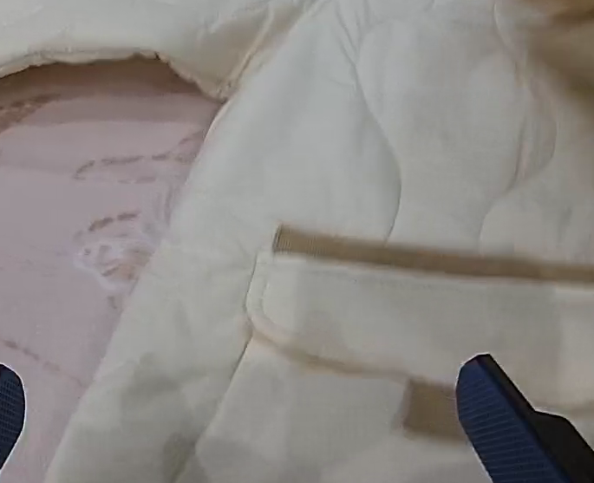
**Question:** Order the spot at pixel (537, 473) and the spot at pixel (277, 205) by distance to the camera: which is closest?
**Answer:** The spot at pixel (537, 473)

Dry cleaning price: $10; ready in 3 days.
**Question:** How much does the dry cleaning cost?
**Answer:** The dry cleaning costs $10.

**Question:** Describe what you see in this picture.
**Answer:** A cream quilted garment with a flap pocket lies on a pinkish patterned surface, with the dark blue tips of a gripper at the edges of the view.

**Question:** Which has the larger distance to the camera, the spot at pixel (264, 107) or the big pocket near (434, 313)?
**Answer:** The spot at pixel (264, 107)

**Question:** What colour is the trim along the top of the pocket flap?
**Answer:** Brown or tan

